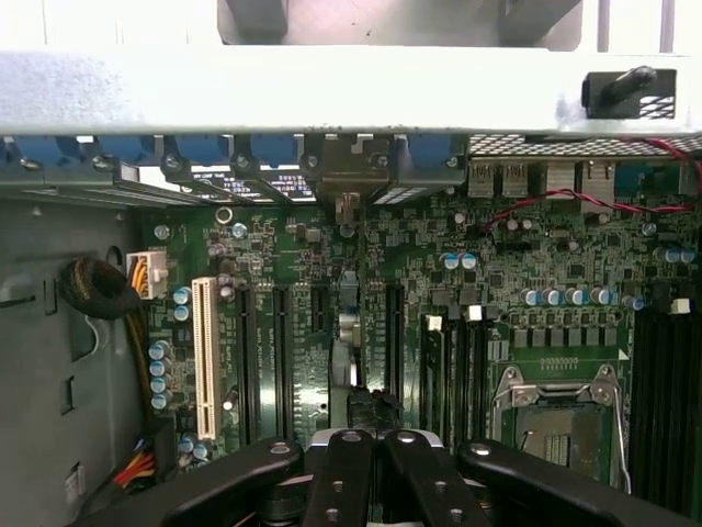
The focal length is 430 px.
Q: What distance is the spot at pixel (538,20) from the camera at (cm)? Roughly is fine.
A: 23
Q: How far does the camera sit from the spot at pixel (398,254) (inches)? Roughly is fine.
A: 9
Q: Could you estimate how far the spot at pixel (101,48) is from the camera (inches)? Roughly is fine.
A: 3
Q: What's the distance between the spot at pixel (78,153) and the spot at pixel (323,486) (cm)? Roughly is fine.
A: 11
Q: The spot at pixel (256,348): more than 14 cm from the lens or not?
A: yes
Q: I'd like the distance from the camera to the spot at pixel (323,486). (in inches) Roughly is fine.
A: 3
